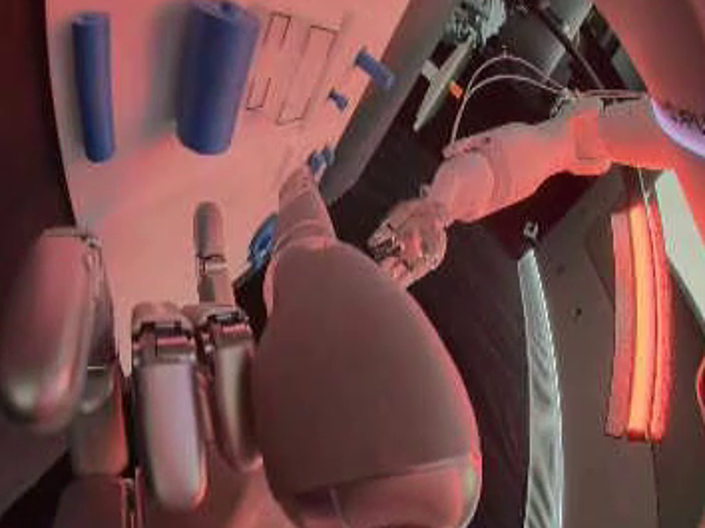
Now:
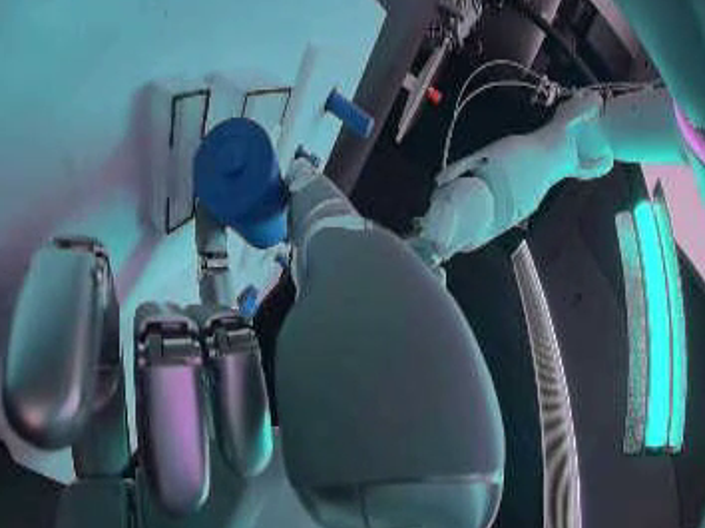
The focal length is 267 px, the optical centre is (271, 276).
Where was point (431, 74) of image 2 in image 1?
[453, 69]
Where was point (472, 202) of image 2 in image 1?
[474, 175]
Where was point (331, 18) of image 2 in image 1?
out of view
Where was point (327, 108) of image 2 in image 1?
[358, 62]
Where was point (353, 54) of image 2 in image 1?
[380, 25]
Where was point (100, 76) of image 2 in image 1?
out of view
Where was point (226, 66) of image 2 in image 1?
[297, 6]
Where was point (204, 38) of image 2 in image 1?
out of view
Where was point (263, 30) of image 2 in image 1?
out of view
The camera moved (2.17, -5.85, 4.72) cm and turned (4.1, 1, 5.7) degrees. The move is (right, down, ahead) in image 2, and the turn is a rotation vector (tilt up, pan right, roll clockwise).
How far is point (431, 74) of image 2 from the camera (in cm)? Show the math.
Match in image 1: (453, 69)
Lens distortion: too large to triangulate
Estimated depth ≈ 123.6 cm
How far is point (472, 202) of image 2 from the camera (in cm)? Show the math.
Match in image 1: (474, 175)
Lens distortion: too large to triangulate
Estimated depth ≈ 33.0 cm
